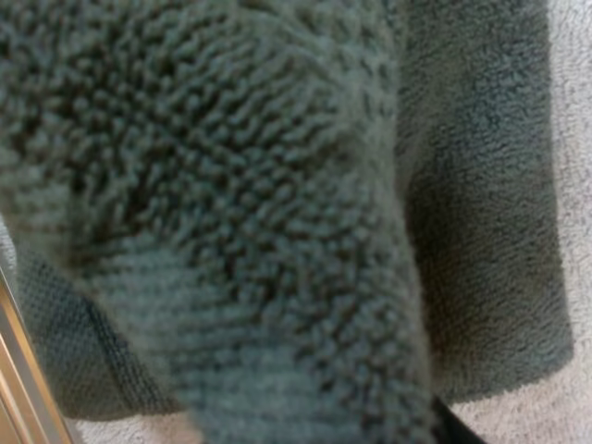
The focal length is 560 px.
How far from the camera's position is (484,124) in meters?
0.152

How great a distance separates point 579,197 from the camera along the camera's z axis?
0.165 m

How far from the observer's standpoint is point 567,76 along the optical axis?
155 millimetres

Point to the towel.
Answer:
(277, 231)

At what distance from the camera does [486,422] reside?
18.9 cm

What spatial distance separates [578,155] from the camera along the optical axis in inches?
6.36

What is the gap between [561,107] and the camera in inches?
6.18

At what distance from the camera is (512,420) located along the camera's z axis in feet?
0.626

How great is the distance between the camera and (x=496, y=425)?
0.190 meters
